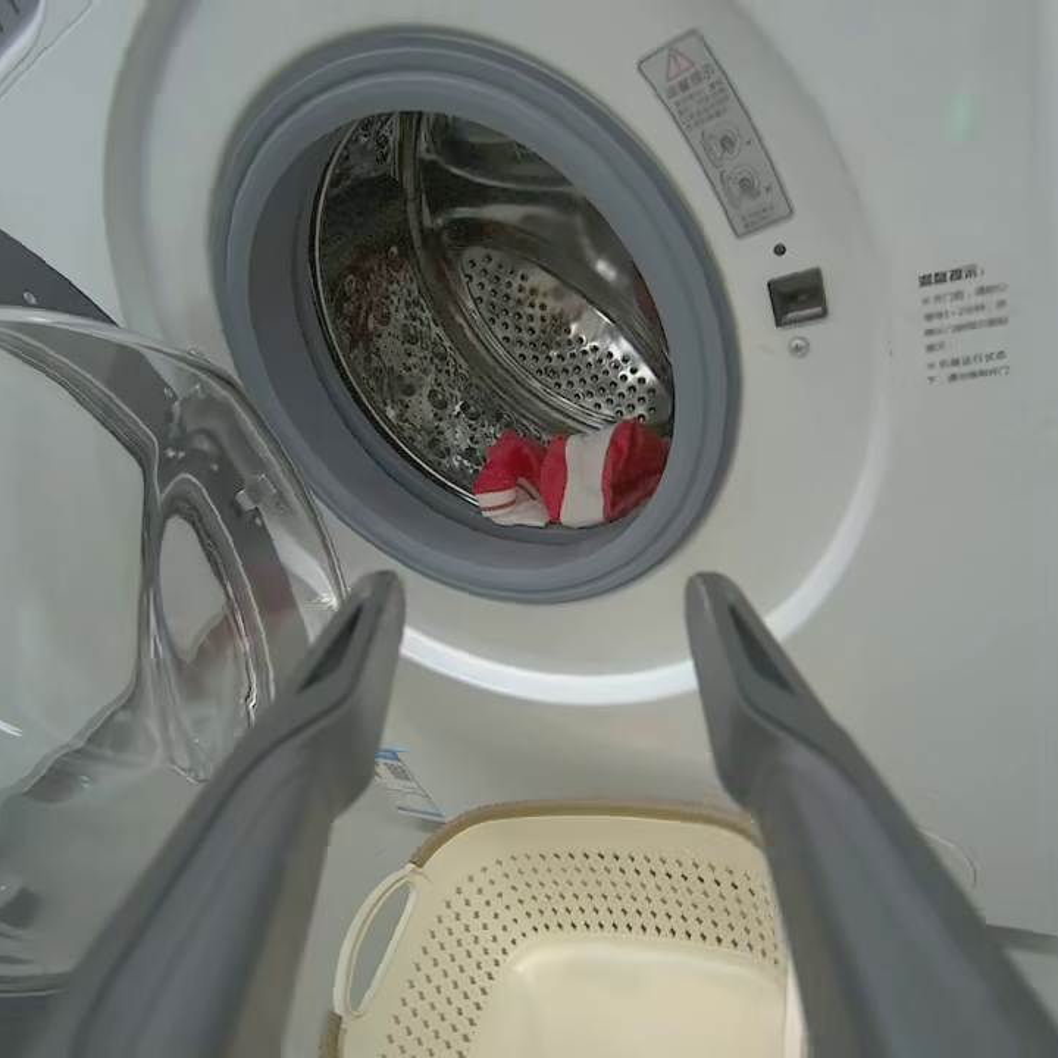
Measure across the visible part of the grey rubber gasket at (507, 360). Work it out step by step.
True span: about 30.9 cm
Edges: (307, 55), (646, 571)
Span in pixels = sqrt((646 - 307)^2 + (571 - 55)^2) = 617 px
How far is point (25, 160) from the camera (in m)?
0.42
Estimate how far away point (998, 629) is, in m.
0.33
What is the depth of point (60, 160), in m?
0.41
